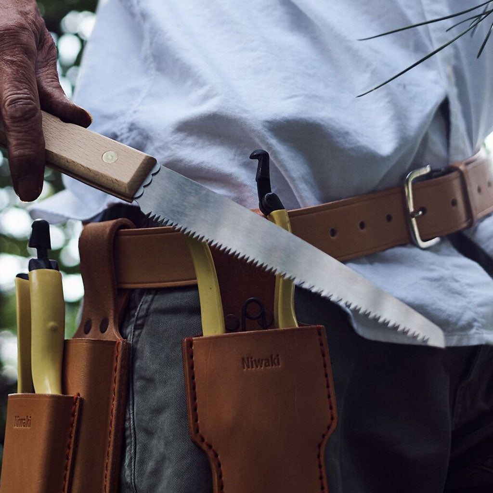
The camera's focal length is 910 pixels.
Q1. Estimate the distance that separates the yellow tool handle at x=46, y=330 and the saw blade at x=273, y=249.
A1. ~16.3cm

Q2. Measure the silver belt buckle for me, longest side.
A2. Roughly 5.6cm at its longest.

Q3. What's the depth to the secateurs in holster at x=282, y=221?
A3. About 58.7cm from the camera.

Q4. Along whichever side is longest, how long is the saw blade?
A4. It measures roughly 21.1cm.

Q5. What's the camera depth reading for the saw blade?
A5. Close to 57.2cm.

